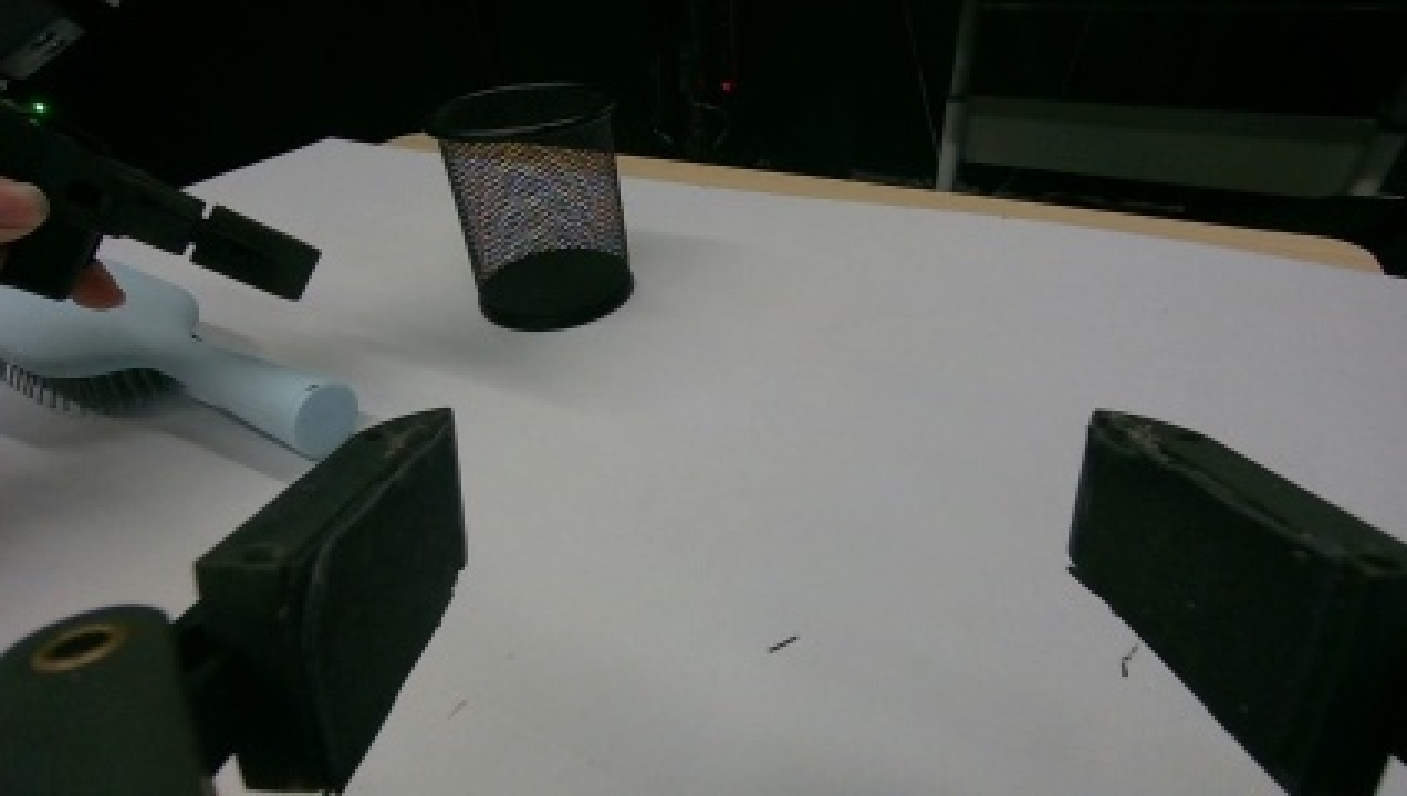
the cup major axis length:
12.2 cm
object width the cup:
7.4 cm
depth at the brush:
29.9 cm
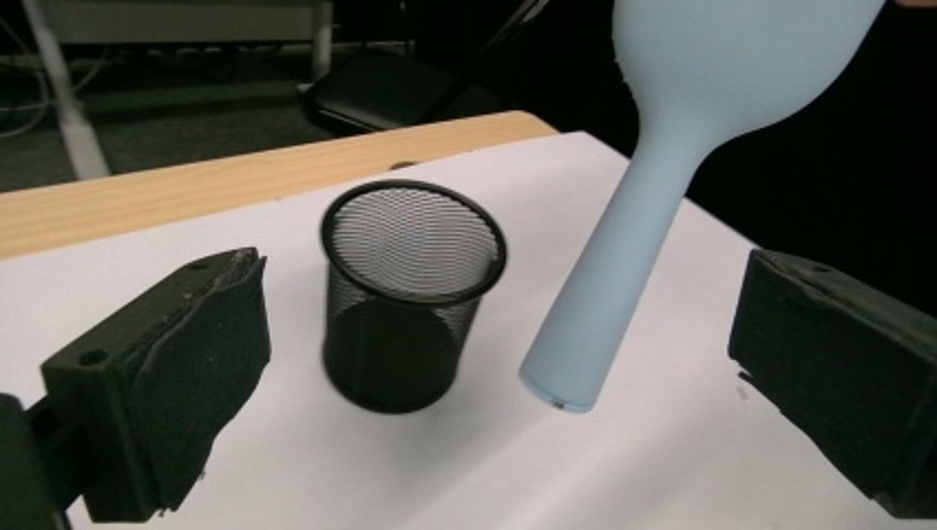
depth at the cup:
27.8 cm
